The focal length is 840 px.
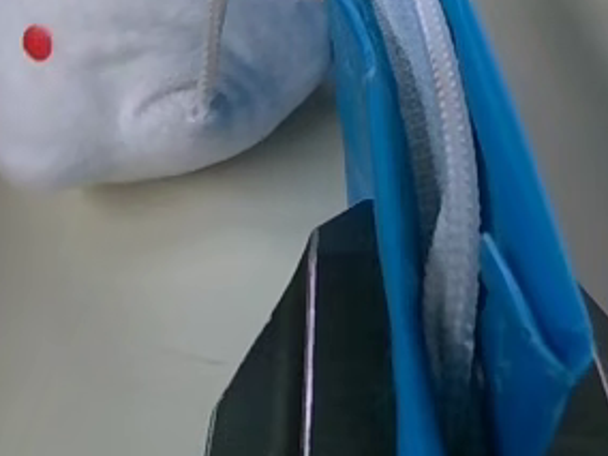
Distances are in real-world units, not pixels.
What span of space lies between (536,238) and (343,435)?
2.1cm

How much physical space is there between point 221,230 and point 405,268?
0.103m

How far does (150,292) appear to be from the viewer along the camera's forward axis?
163mm

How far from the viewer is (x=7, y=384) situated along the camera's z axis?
153mm

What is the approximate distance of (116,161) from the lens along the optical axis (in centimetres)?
16.5

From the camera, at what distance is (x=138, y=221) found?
6.85 inches

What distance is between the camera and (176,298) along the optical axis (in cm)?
16.1

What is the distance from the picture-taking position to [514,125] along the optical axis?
71 millimetres

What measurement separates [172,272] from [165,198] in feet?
0.065

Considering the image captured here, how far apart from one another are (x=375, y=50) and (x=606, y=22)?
0.135 meters

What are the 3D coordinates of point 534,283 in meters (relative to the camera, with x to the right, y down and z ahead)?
(0.018, 0.004, 0.065)

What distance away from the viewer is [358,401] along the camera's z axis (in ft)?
0.209

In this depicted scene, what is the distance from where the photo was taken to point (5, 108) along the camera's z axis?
16.4 cm

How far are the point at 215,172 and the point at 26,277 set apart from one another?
0.144 ft

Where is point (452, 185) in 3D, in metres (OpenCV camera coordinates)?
(0.013, -0.004, 0.071)

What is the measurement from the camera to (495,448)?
0.215ft

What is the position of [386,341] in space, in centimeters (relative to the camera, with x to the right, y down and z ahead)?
(0.7, 0.9, 6.8)
